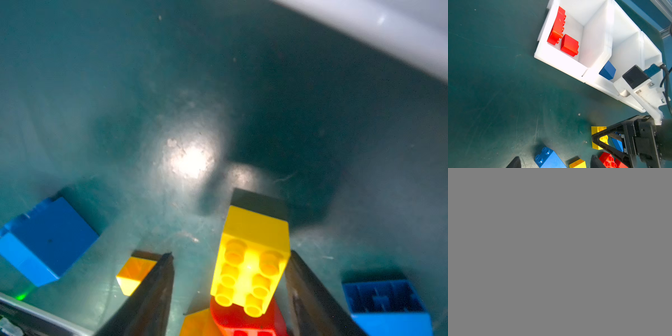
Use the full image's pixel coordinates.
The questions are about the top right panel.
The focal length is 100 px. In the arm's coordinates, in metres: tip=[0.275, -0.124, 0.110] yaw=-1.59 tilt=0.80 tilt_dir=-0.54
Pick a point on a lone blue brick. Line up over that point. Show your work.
Lone blue brick: at (550, 163)
Spot straight below the gripper: (530, 136)
Gap right in the picture ≈ 0.026 m
Gap up in the picture ≈ -0.036 m
Picture right, in the arm's axes = (cos(yaw), sin(yaw)) = (cos(-1.59), sin(-1.59)) = (-0.019, -1.000)
Picture up, in the arm's axes = (-sin(yaw), cos(yaw)) = (1.000, -0.019)
Move = gap right × picture right + gap up × picture up = 0.026 × (-0.019, -1.000) + (-0.036) × (1.000, -0.019) = (-0.036, -0.025) m
Target = tip + move = (0.275, -0.124) + (-0.036, -0.025) = (0.239, -0.149) m
Length of the move = √((-0.036)² + (-0.025)²) = 0.044 m
Lined up before moving (within 0.02 m)? 0.044 ≥ 0.02, so no
